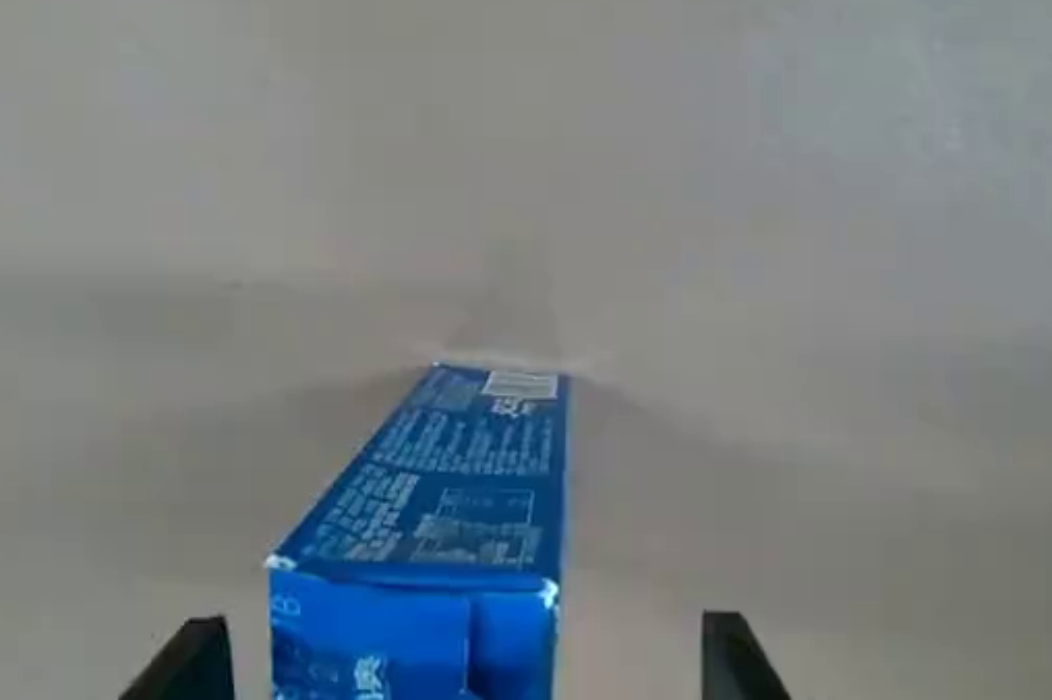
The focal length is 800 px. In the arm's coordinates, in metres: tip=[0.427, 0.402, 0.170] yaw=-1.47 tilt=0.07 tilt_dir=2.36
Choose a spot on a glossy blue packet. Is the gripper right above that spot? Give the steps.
Glossy blue packet: pixel (413, 686)
Spot straight below the gripper: (474, 620)
Offset right in the image: about -0.010 m
Offset up in the image: about -0.005 m
Image right, in the arm's axes = (cos(yaw), sin(yaw)) = (cos(-1.47), sin(-1.47)) = (0.101, -0.995)
Image up, in the arm's axes = (-sin(yaw), cos(yaw)) = (0.995, 0.101)
Move = offset right * image right + offset up * image up = -0.010 * (0.101, -0.995) + (-0.005) * (0.995, 0.101) = (-0.006, 0.009) m
Goal = tip + move = (0.427, 0.402) + (-0.006, 0.009) = (0.421, 0.411) m
Length of the move = sqrt((-0.006)^2 + 0.009^2) = 0.011 m
Lined up (within 0.02 m)? 0.011 < 0.02, so yes
